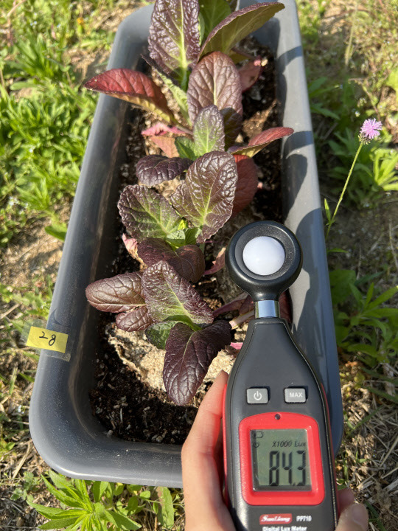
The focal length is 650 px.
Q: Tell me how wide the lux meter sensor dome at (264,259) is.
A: around 0.042 m
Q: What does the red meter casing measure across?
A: around 0.056 m
